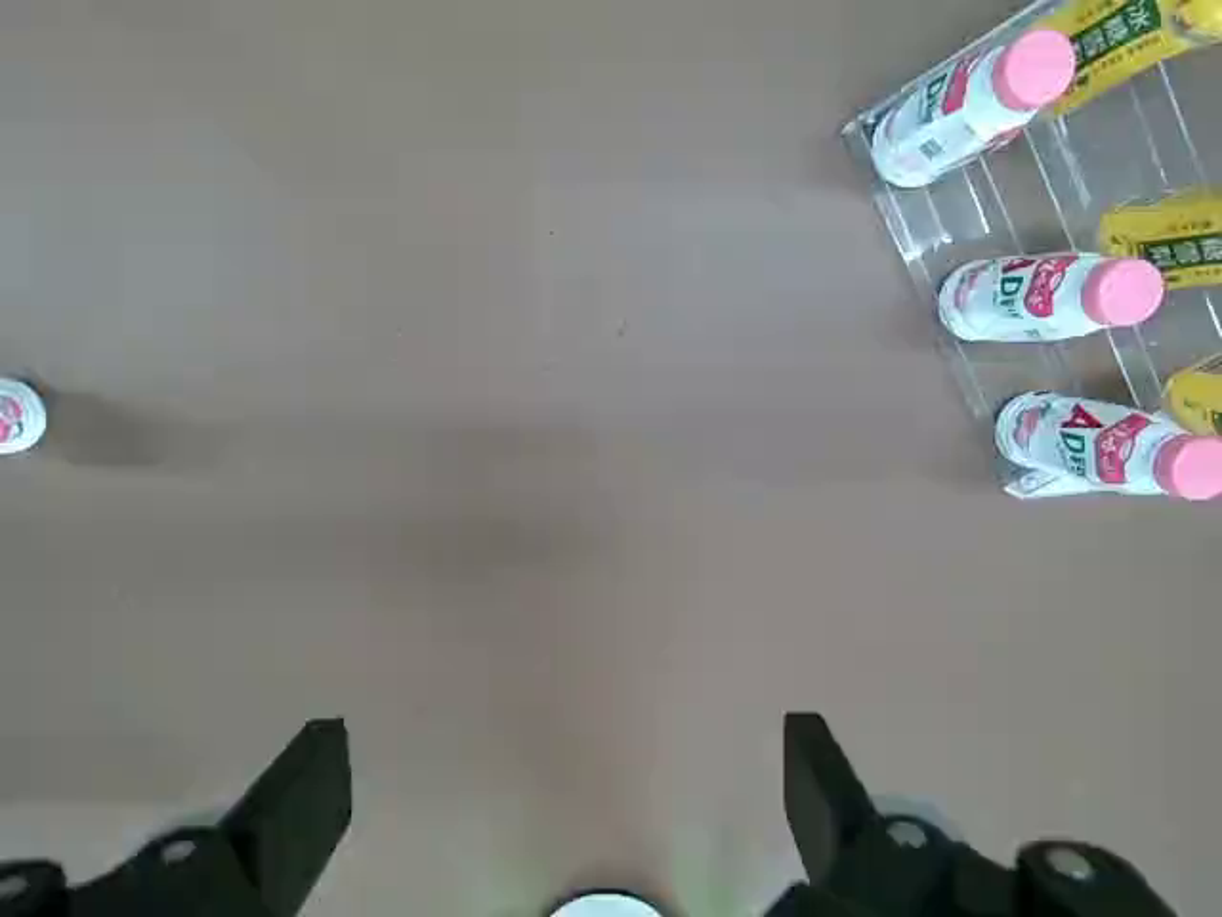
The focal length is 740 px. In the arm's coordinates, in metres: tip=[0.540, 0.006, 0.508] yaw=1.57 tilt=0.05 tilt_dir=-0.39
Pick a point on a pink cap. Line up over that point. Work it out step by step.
Pink cap: pixel (1033, 75)
Where the gripper would land: (617, 430)
Error right in the image ≈ 0.239 m
Error up in the image ≈ 0.222 m
Image right, in the arm's axes = (cos(yaw), sin(yaw)) = (cos(1.57), sin(1.57)) = (0.001, 1.000)
Image up, in the arm's axes = (-sin(yaw), cos(yaw)) = (-1.000, 0.001)
Move = error right × image right + error up × image up = 0.239 × (0.001, 1.000) + 0.222 × (-1.000, 0.001) = (-0.222, 0.239) m
Goal = tip + move = (0.540, 0.006) + (-0.222, 0.239) = (0.318, 0.245) m
Length of the move = √((-0.222)² + 0.239²) = 0.326 m
Lined up before the move (within 0.02 m)? 0.326 ≥ 0.02, so no
